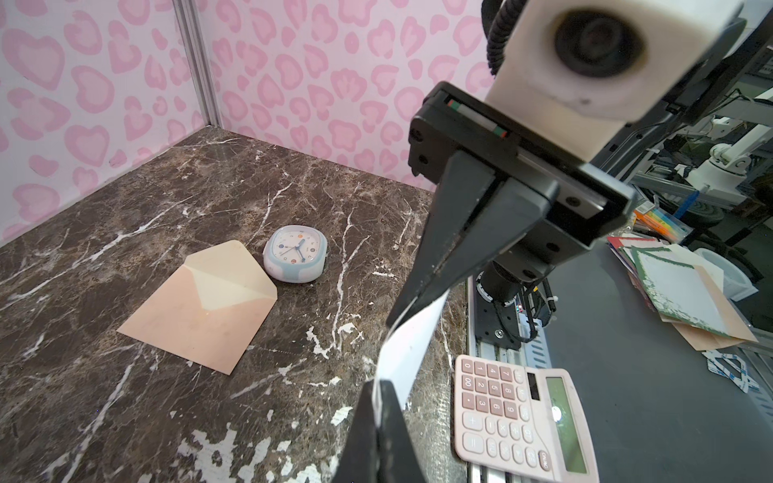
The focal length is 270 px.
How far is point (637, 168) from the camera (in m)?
0.352
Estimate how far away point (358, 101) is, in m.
0.658
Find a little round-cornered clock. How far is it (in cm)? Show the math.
Location: (296, 259)
Opposite edges: (263, 250), (325, 257)
Size in the image = sqrt((325 - 263)**2 + (257 - 250)**2) = 62 px
Actual size ~ 9.7 cm
Depth = focal length * actual size / size in the image = 270 * 9.7 / 62 = 42.2 cm
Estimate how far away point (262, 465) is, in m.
0.284
